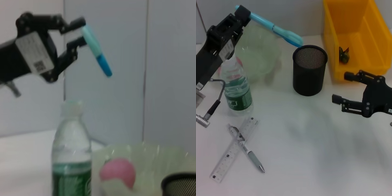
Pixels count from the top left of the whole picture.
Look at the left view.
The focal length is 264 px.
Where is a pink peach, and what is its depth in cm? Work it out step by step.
Position in the image: (119, 172)
Edges: (103, 166), (135, 175)
Span in pixels = √((135 - 103)² + (175 - 166)²) = 33 px
True span ≈ 5.9 cm
Depth = focal length × true span / span in pixels = 264 × 5.9 / 33 = 47.2 cm
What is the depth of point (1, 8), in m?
0.786
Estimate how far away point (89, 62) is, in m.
0.793
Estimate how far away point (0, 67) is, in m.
0.359
